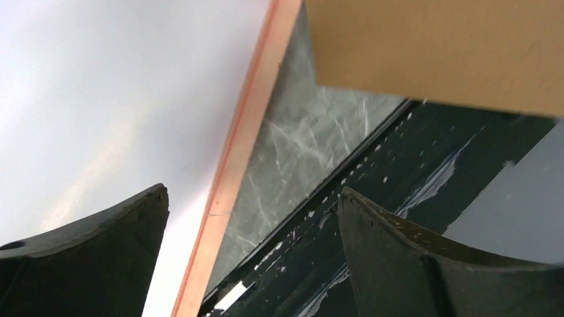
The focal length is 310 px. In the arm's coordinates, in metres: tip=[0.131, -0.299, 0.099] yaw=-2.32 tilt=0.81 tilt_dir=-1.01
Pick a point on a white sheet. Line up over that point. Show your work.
White sheet: at (106, 61)
Spot straight below the gripper: (229, 168)
Gap right in the image ≈ -0.080 m
Gap up in the image ≈ 0.073 m
Image right, in the arm's axes = (cos(yaw), sin(yaw)) = (cos(-2.32), sin(-2.32)) = (-0.681, -0.732)
Image up, in the arm's axes = (-sin(yaw), cos(yaw)) = (0.732, -0.681)
Move = gap right · image right + gap up · image up = -0.080 · (-0.681, -0.732) + 0.073 · (0.732, -0.681) = (0.108, 0.009) m
Target = tip + move = (0.131, -0.299) + (0.108, 0.009) = (0.239, -0.290) m
Distance to move = √(0.108² + 0.009²) = 0.108 m
Lined up already (within 0.02 m)? 0.108 ≥ 0.02, so no
